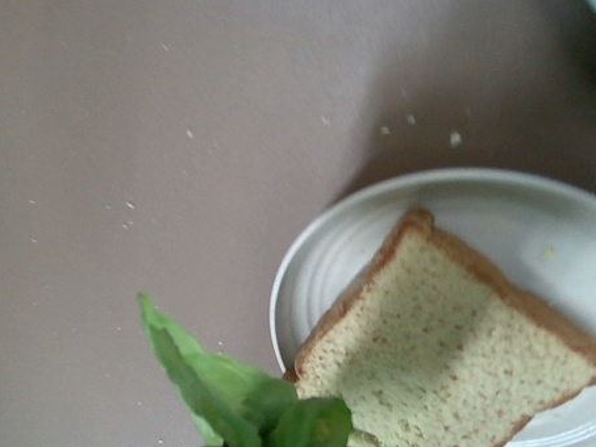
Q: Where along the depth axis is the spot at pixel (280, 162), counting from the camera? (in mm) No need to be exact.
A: 251
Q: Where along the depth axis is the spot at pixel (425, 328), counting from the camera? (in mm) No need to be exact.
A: 233
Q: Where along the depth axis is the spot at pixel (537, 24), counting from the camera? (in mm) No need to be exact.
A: 181
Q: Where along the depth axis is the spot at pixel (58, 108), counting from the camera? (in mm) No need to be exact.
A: 287
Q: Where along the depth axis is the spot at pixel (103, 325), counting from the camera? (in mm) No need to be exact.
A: 371
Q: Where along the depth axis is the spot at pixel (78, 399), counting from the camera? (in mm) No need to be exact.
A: 438
